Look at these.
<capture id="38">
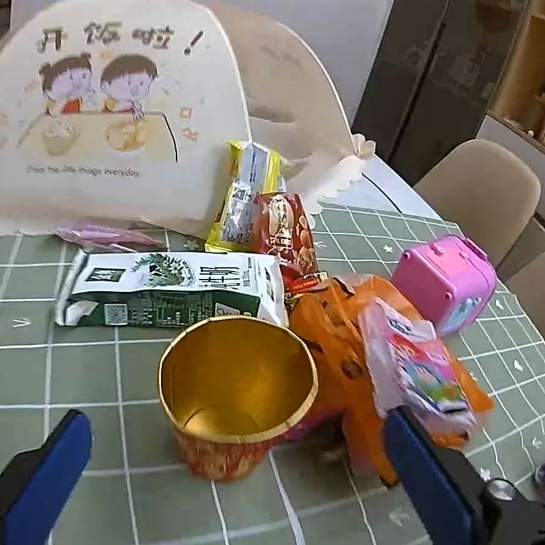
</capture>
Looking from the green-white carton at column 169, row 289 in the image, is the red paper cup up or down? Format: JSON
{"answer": "down"}
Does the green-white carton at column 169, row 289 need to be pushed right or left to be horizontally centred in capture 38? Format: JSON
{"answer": "right"}
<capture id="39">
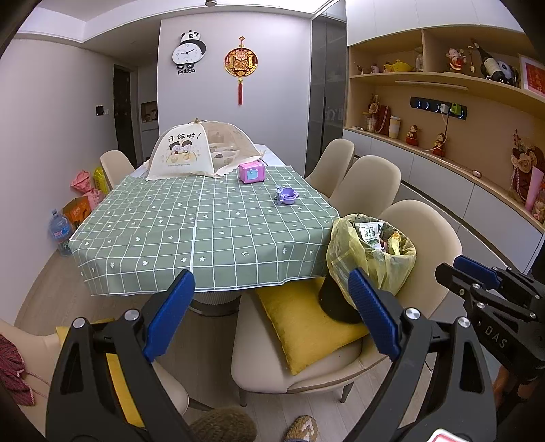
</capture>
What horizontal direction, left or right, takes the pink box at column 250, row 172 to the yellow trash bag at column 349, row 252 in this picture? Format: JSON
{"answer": "right"}
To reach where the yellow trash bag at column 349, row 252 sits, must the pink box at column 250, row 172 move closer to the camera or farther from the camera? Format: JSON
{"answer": "closer"}
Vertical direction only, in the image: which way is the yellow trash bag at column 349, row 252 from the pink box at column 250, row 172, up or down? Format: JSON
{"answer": "down"}
